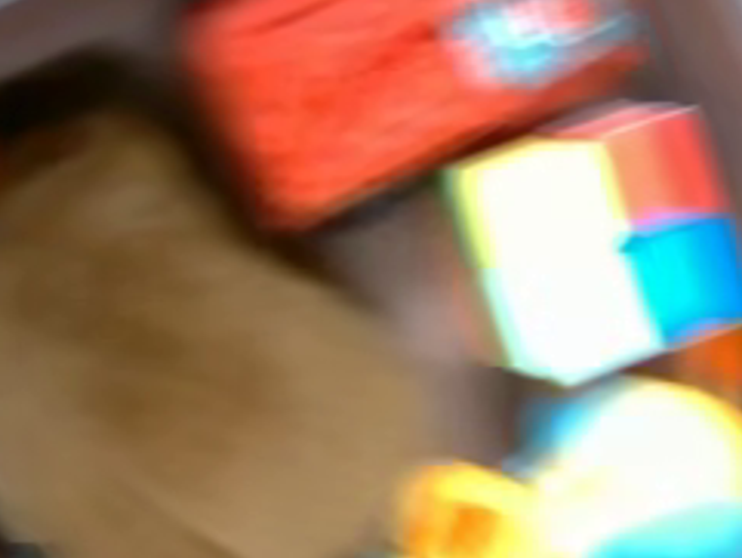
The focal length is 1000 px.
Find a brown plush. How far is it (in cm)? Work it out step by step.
Location: (183, 402)
Edge pixels: (28, 540), (276, 262)
Span in pixels = √((276 − 28)² + (540 − 262)²) = 373 px
Physical span ≈ 6.5 cm
Depth = focal length × physical span ÷ span in pixels = 1000 × 6.5 ÷ 373 = 17.4 cm
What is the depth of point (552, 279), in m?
0.22
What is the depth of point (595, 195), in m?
0.22
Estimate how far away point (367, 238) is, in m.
0.26
